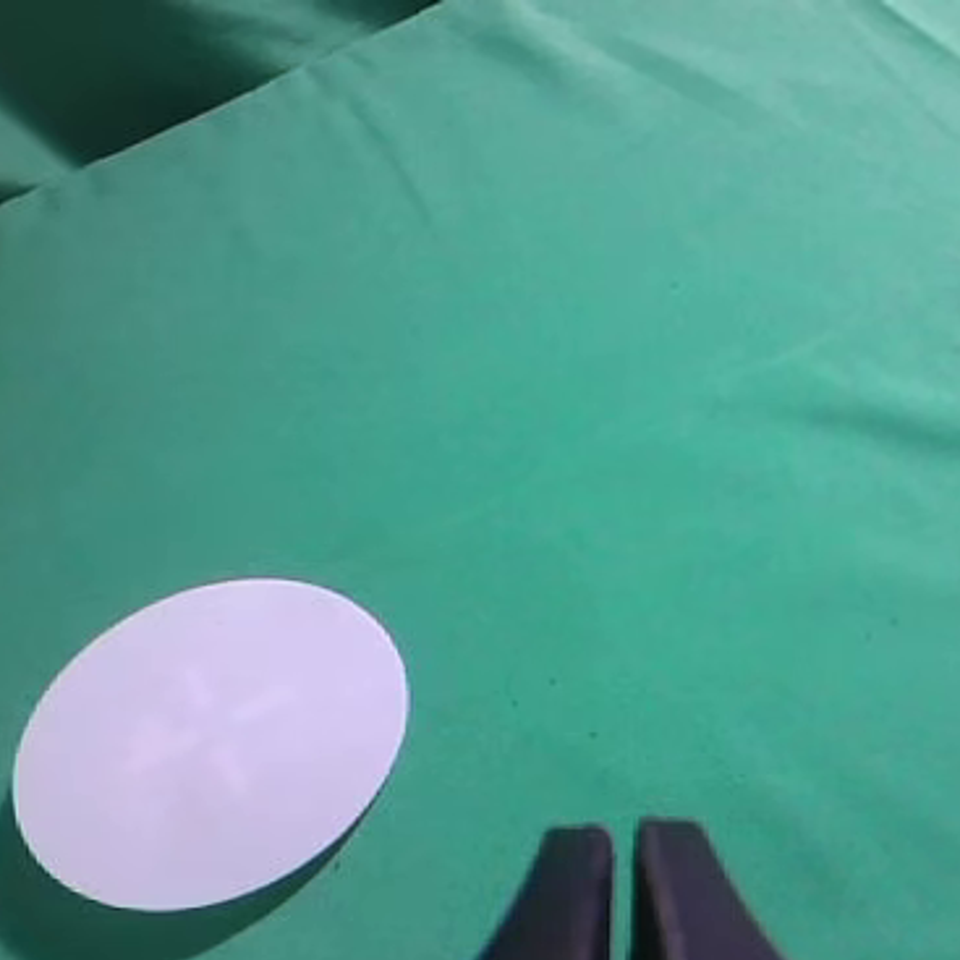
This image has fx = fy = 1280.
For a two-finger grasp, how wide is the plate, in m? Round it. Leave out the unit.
0.12
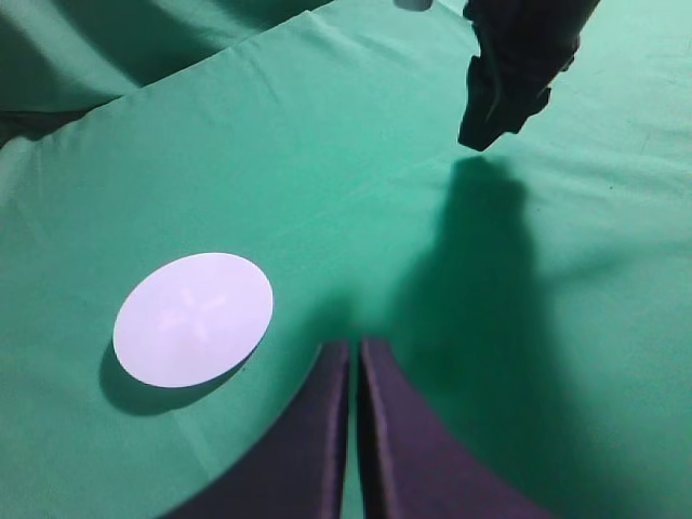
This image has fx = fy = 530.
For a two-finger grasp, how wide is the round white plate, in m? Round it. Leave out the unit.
0.12
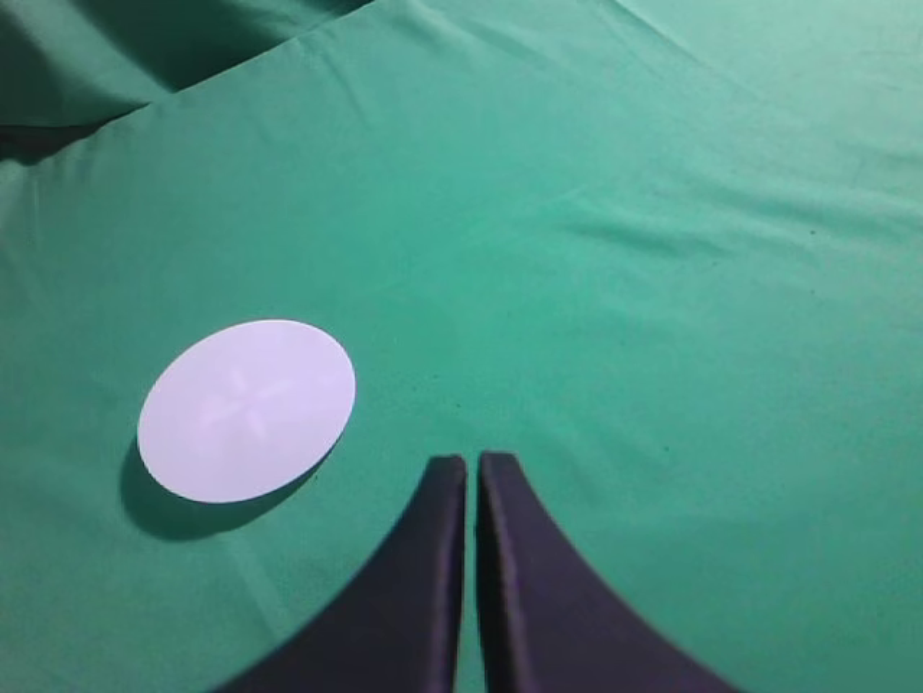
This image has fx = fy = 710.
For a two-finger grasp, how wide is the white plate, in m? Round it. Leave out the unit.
0.12
